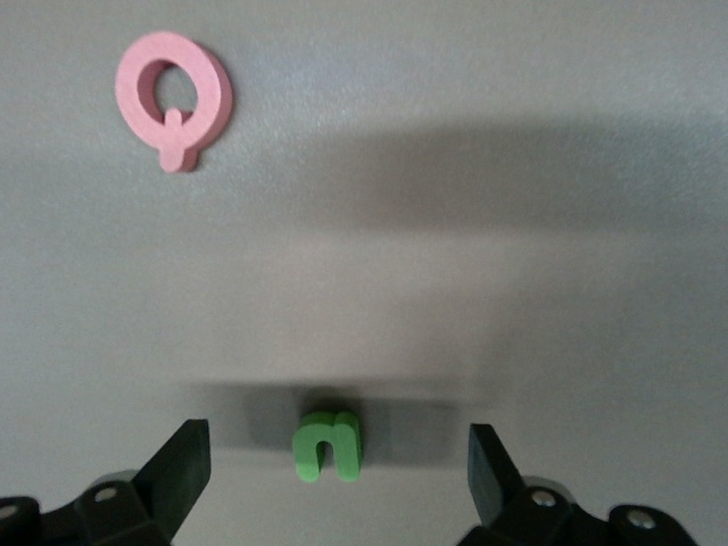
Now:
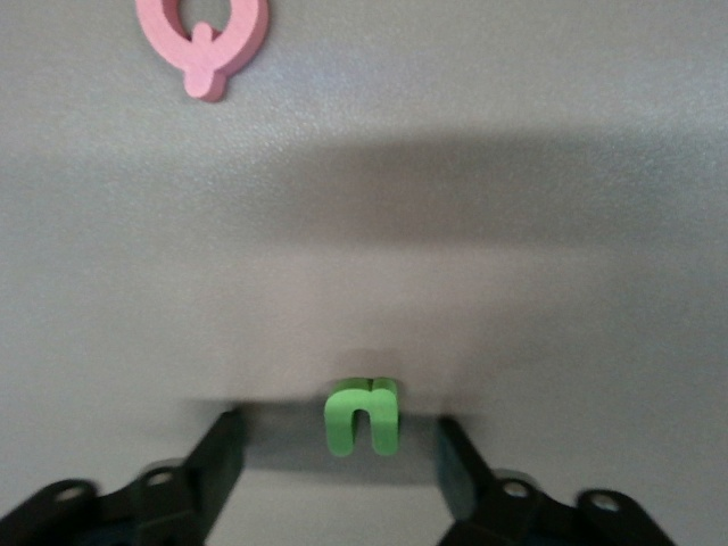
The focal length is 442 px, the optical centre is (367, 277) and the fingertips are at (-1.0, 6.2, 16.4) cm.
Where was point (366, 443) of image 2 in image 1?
[332, 470]
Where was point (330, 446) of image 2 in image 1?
[298, 472]
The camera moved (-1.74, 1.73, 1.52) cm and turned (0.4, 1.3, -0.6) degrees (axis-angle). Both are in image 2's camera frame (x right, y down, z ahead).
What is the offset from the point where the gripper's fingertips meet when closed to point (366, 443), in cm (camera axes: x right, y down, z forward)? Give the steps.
Match in image 1: (332, 470)
Lens distortion: small
Without the rotation = (332, 470) rotated by (-0.4, -1.3, 0.6) degrees = (320, 474)
Shift in x = 320 − 366 = -46 px
Pixels from centre = 320 − 367 = -47 px
Depth = (focal length × move right − pixels from centre × move ahead) ÷ shift = (442 × (-1.74) − (-47) × 1.52) ÷ (-46) = (-769.08 − (-71.44)) ÷ (-46) = -697.64 ÷ (-46) = 15.2 cm
Right of the camera = (x − centre x) × depth ÷ focal length = (366 − 367) × 15.2 ÷ 442 = 0.0 cm
Down from the camera = (y − centre y) × depth ÷ focal length = (443 − 277) × 15.2 ÷ 442 = 5.7 cm
From the fingertips = (right, down, depth) − fingertips = (0.0, 5.7, 15.2) − (-1.0, 6.2, 16.4) = (1.0, -0.5, -1.2) cm
Would the fingertips close on that exact spot? yes
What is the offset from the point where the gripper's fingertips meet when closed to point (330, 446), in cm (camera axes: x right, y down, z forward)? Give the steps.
Match in image 1: (298, 472)
Lens distortion: small
Without the rotation = (298, 472) rotated by (-0.4, -1.3, 0.6) degrees = (285, 476)
Shift in x = 285 − 330 = -45 px
Pixels from centre = 285 − 367 = -82 px
Depth = (focal length × move right − pixels from centre × move ahead) ÷ shift = (442 × (-1.74) − (-82) × 1.52) ÷ (-45) = (-769.08 − (-124.64)) ÷ (-45) = -644.44 ÷ (-45) = 14.3 cm
Right of the camera = (x − centre x) × depth ÷ focal length = (330 − 367) × 14.3 ÷ 442 = -1.2 cm
Down from the camera = (y − centre y) × depth ÷ focal length = (446 − 277) × 14.3 ÷ 442 = 5.5 cm
From the fingertips = (right, down, depth) − fingertips = (-1.2, 5.5, 14.3) − (-1.0, 6.2, 16.4) = (-0.2, -0.7, -2.1) cm
Would the fingertips close on that exact spot? yes
